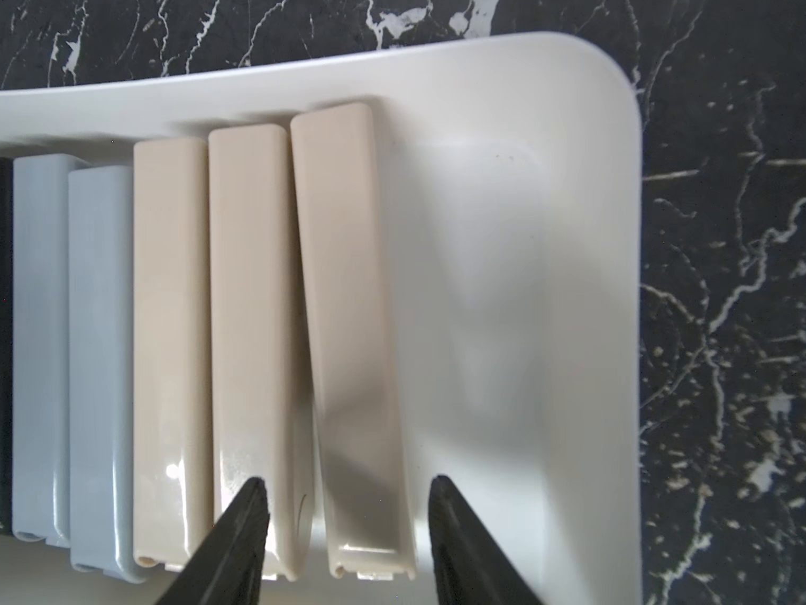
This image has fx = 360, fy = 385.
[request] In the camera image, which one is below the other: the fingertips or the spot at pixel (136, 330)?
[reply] the fingertips
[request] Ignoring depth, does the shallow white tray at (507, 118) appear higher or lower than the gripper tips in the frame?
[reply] higher
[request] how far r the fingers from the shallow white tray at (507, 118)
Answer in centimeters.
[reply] 12.7 cm
